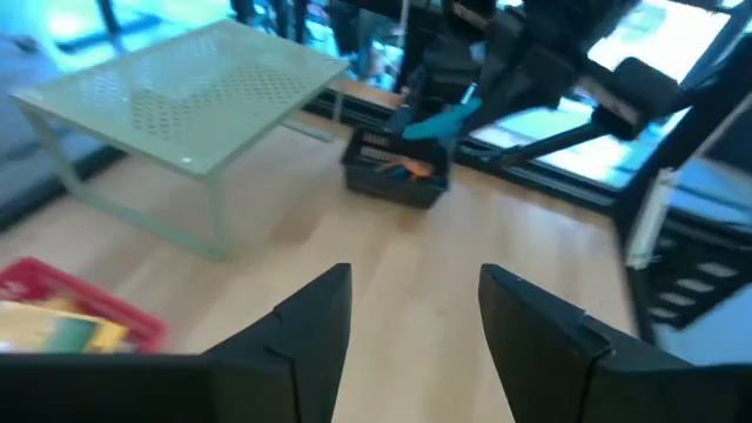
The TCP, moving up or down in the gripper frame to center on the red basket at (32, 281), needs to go 0.112 m down.
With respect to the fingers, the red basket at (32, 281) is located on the left.
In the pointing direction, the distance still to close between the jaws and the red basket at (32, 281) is 0.194 m.
